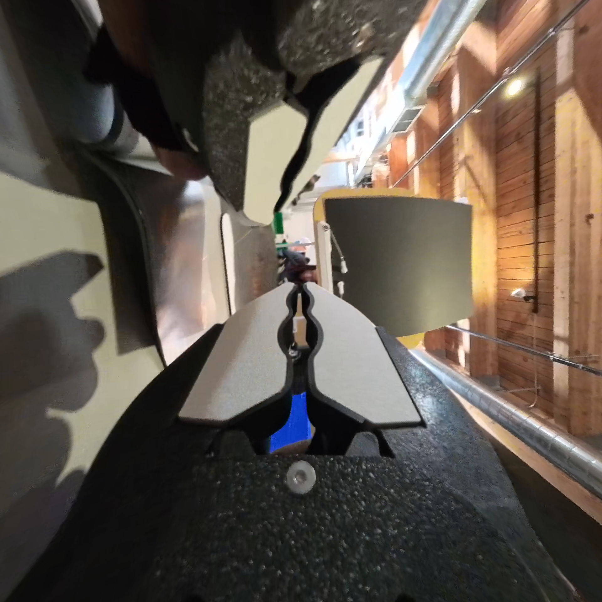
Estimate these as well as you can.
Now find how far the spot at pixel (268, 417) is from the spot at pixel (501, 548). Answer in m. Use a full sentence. Taking depth into account, the spot at pixel (501, 548) and the spot at pixel (268, 417) are 0.052 metres apart.
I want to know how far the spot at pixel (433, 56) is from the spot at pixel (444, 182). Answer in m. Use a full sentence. A straight line from the spot at pixel (433, 56) to the spot at pixel (444, 182) would be 1.812 metres long.
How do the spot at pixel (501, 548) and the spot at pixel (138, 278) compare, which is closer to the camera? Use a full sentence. Of the spot at pixel (501, 548) and the spot at pixel (138, 278), the shallower in depth is the spot at pixel (501, 548).
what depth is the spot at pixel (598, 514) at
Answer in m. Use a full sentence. The spot at pixel (598, 514) lies at roughly 1.765 metres from the camera.
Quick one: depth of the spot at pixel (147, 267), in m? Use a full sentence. In camera coordinates, the spot at pixel (147, 267) has a depth of 0.165 metres.
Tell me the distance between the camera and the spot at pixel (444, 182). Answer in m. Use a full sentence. By my estimate, the spot at pixel (444, 182) is 4.251 metres from the camera.
